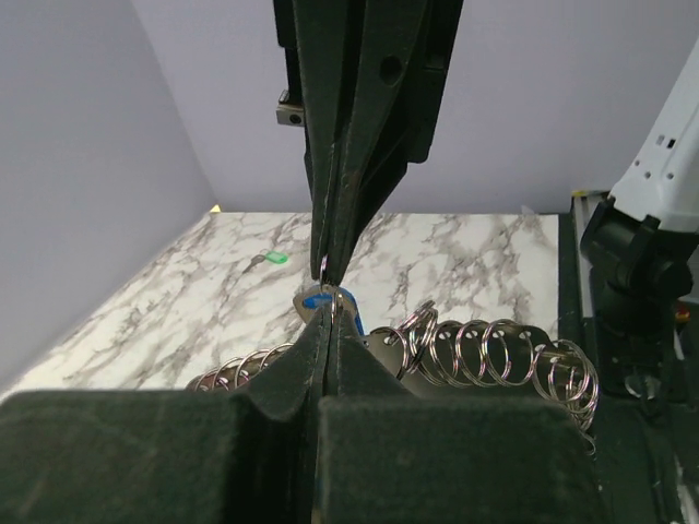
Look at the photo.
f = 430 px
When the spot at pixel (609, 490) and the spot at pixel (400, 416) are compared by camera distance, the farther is the spot at pixel (609, 490).
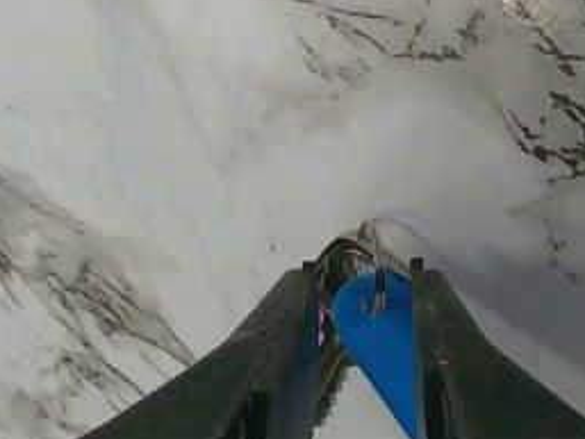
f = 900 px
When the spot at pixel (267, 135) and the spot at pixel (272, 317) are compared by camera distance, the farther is the spot at pixel (267, 135).
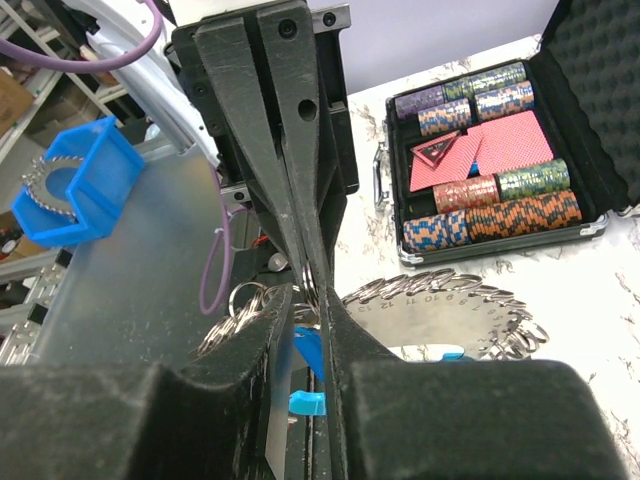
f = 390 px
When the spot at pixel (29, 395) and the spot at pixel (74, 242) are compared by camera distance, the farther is the spot at pixel (74, 242).
